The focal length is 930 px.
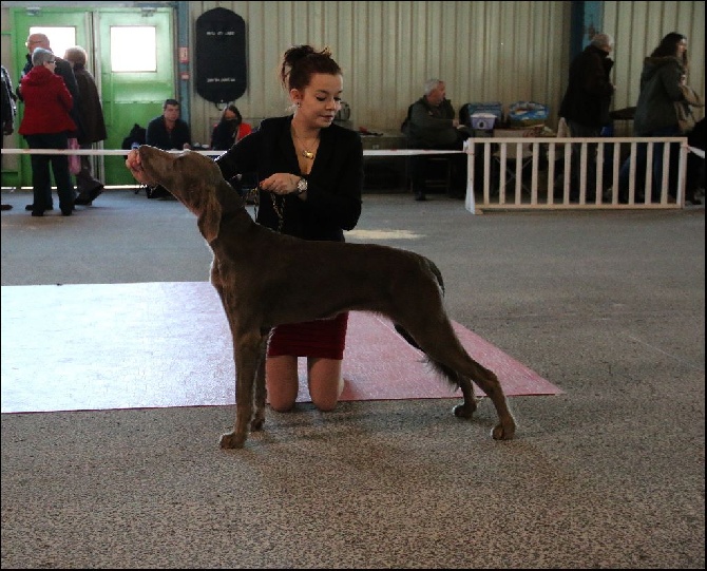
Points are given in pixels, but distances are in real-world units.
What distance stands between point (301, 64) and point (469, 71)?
8.72m

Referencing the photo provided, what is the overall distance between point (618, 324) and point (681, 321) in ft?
0.82

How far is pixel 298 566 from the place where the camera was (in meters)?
1.51

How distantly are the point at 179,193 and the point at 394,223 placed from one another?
17.3ft

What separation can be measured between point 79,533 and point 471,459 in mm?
875

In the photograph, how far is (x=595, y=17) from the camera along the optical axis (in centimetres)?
1018

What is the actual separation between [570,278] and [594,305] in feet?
2.40

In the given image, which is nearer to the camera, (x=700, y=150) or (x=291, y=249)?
(x=291, y=249)

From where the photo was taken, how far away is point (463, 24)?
412 inches

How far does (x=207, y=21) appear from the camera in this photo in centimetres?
1015

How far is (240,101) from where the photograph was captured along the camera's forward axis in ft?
33.5

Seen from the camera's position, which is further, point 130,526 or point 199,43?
point 199,43

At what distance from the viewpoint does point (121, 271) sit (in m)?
4.76

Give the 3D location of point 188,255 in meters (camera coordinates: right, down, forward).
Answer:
(-0.94, -0.17, 5.30)

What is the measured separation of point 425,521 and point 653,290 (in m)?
2.81

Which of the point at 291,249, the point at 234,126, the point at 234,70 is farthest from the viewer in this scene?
the point at 234,70

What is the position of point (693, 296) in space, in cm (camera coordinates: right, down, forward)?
(148, 5, 405)

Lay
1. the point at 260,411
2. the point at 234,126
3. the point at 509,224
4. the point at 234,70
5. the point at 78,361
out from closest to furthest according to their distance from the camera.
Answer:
the point at 260,411 → the point at 78,361 → the point at 509,224 → the point at 234,126 → the point at 234,70

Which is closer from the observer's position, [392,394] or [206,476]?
[206,476]

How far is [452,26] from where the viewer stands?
34.3 feet

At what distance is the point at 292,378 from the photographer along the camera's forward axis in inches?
97.4

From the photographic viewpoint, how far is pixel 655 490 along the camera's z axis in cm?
186

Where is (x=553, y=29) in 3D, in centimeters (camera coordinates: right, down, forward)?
(227, -291, 1057)
